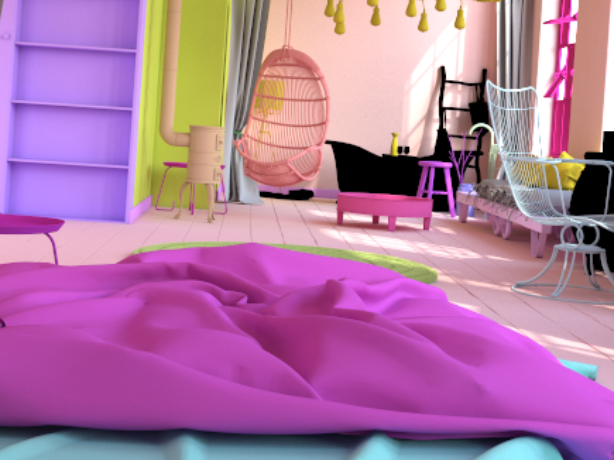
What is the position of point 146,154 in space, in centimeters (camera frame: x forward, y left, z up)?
(1138, 147, 69)

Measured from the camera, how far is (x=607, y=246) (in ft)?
28.9

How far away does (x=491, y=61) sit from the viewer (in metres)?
15.6

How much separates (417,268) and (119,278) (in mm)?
4314

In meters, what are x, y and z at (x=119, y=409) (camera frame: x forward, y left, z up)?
(2.55, 0.38, -0.36)

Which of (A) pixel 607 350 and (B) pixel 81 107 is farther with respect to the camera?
(B) pixel 81 107

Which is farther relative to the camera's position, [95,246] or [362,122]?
[362,122]

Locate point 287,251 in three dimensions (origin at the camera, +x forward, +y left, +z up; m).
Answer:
(4.02, 0.06, -0.07)

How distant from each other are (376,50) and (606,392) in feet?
41.1

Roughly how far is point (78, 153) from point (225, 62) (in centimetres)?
362

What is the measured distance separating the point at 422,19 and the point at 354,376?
9.06m

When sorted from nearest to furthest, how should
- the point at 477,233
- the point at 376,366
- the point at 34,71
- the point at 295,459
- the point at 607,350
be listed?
1. the point at 295,459
2. the point at 376,366
3. the point at 607,350
4. the point at 34,71
5. the point at 477,233

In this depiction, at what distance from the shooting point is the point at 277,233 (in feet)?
33.4

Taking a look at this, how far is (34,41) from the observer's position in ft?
33.4

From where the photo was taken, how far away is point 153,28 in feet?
36.5

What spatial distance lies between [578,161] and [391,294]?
4428 millimetres

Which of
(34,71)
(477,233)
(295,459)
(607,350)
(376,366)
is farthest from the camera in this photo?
(477,233)

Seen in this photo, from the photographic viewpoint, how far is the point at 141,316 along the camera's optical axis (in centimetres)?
316

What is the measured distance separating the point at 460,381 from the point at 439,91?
13.1 meters

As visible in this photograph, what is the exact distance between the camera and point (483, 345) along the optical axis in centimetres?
299

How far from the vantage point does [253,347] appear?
276 cm

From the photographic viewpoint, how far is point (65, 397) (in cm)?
254
